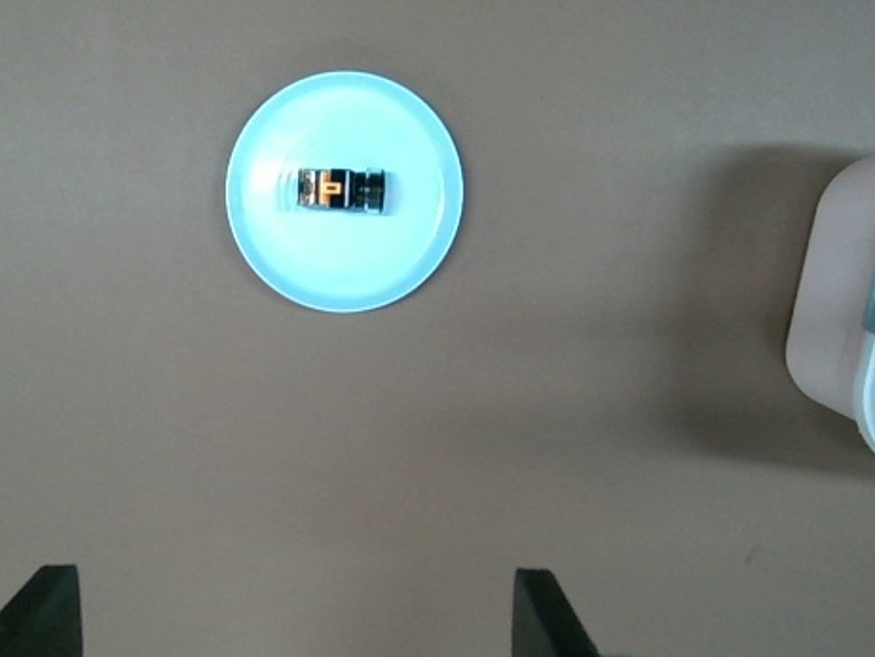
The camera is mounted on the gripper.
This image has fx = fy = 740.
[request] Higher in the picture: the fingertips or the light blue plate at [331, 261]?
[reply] the light blue plate at [331, 261]
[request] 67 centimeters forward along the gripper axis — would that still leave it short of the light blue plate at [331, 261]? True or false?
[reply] false
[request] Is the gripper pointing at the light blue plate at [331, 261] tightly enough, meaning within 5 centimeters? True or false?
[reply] false
